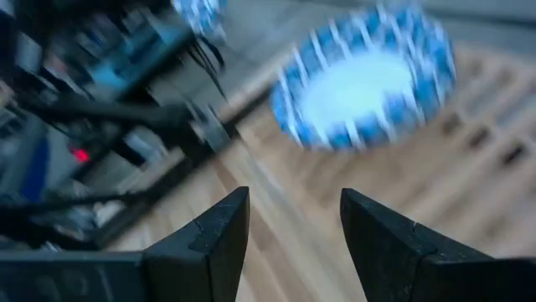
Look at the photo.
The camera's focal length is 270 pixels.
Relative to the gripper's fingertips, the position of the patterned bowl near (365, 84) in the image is higher.
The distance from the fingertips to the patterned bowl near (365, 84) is 220 mm.
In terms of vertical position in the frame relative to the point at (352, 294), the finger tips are further up.
